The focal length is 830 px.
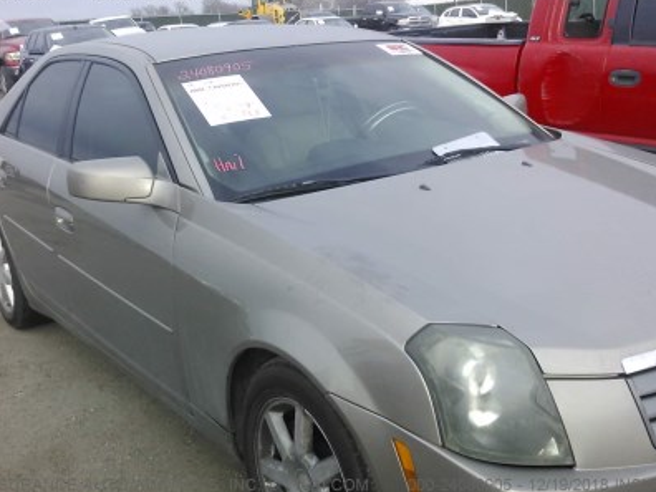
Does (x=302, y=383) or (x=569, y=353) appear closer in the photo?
(x=569, y=353)

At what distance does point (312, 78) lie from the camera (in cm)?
329

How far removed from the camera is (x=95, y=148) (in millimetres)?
3503

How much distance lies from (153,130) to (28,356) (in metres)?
1.99

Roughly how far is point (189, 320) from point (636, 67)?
317 centimetres

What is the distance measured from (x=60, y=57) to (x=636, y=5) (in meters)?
3.17

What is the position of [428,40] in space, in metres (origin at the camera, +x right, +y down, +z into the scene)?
(0.77, -1.57, 6.40)

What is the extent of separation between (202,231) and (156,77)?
76 centimetres

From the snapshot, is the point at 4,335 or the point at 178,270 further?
the point at 4,335

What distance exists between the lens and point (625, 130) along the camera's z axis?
4.76 m

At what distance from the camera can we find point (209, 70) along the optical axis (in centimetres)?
319

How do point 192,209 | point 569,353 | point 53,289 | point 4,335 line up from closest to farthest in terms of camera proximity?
1. point 569,353
2. point 192,209
3. point 53,289
4. point 4,335

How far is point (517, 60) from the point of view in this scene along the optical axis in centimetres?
542

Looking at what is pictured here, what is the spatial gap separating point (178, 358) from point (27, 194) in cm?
154

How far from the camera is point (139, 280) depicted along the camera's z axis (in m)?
3.04

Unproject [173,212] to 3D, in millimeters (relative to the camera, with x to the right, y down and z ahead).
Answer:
(-517, -109, 2849)

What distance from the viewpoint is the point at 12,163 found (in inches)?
165

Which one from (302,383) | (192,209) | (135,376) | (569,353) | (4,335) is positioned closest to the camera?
(569,353)

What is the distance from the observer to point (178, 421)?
3.64 m

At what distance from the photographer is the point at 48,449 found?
11.6 feet

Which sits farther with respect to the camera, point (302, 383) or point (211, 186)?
point (211, 186)

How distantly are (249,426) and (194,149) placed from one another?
0.97 meters

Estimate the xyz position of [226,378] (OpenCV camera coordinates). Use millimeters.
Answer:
(-318, 417, 2624)
